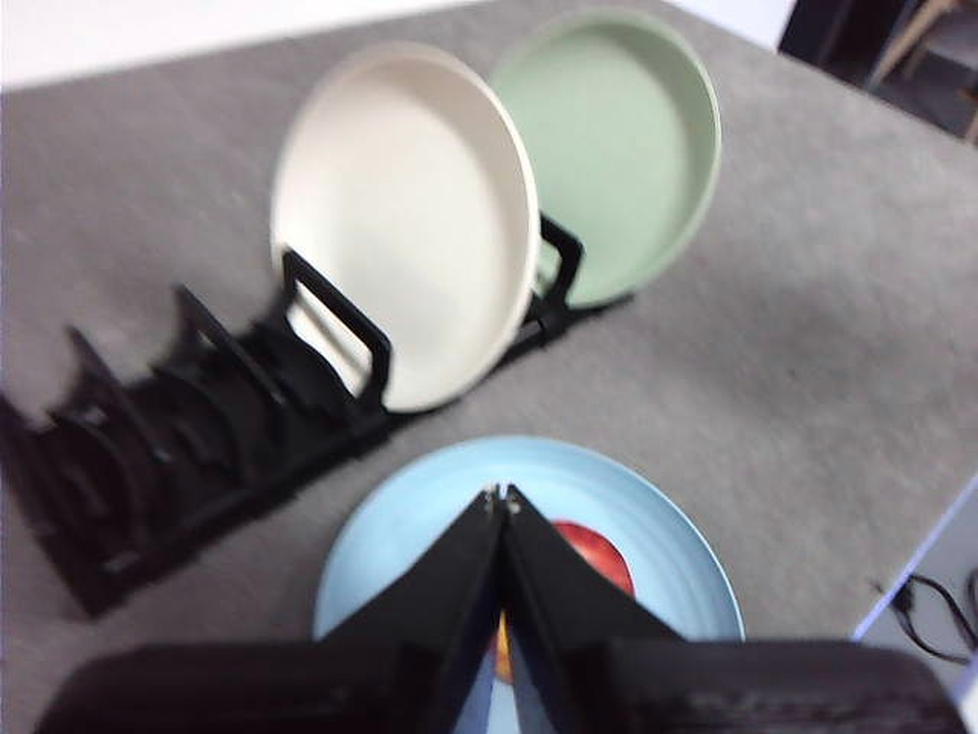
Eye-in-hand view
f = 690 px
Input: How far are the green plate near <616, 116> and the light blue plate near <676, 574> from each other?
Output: Roughly 30.9 centimeters in a straight line.
